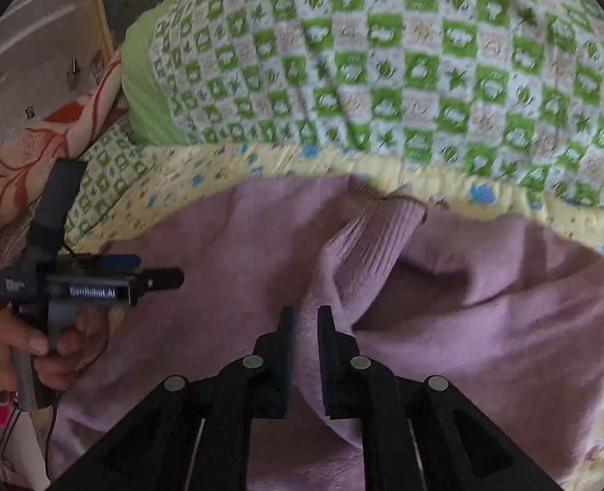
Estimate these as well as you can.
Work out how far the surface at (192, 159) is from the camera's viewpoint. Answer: 45.3 centimetres
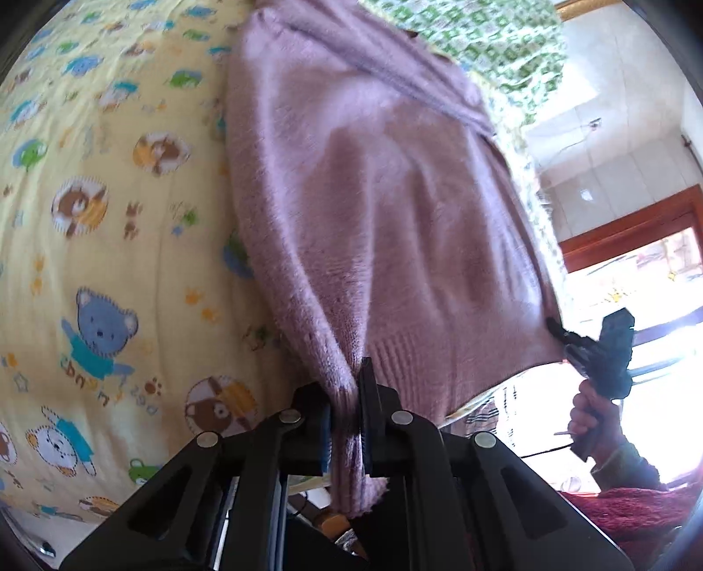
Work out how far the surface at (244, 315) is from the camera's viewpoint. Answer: 11.5 centimetres
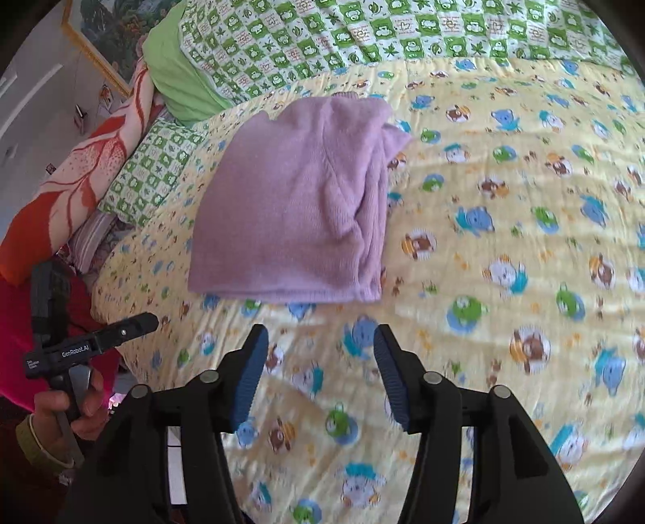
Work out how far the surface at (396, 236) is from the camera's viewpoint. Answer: 21.3 centimetres
